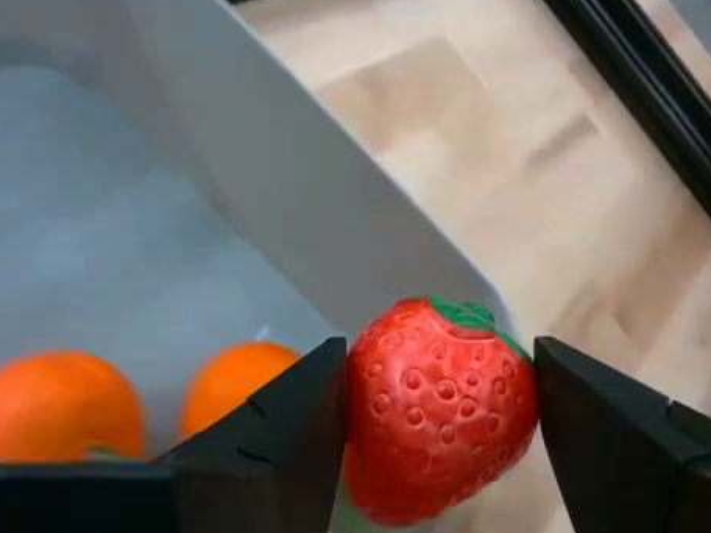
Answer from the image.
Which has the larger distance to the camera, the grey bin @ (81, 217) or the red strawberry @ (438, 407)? Probably the grey bin.
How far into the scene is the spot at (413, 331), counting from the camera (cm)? It's 9.7 cm away.
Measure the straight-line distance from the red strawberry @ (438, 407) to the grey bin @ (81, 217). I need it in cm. ~14.9 cm
